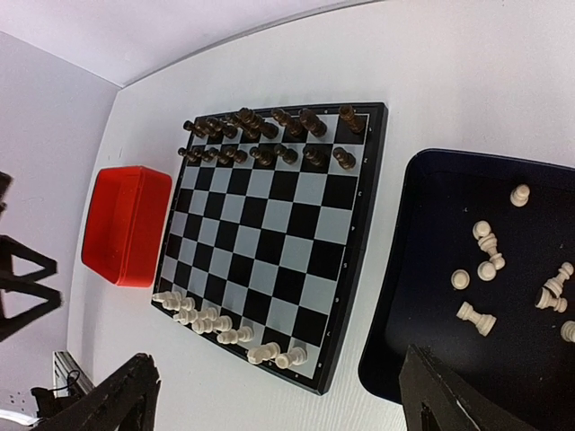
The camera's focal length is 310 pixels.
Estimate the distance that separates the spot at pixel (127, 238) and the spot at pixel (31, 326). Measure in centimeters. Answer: Best guess: 50.4 cm.
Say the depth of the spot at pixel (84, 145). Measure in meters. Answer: Estimated at 0.673 m.
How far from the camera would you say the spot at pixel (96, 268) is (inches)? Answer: Somewhere near 18.1 in.
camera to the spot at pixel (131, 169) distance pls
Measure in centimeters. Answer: Estimated at 44.5 cm.
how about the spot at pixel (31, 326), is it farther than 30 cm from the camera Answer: Yes
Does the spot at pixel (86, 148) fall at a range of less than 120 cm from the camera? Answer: Yes
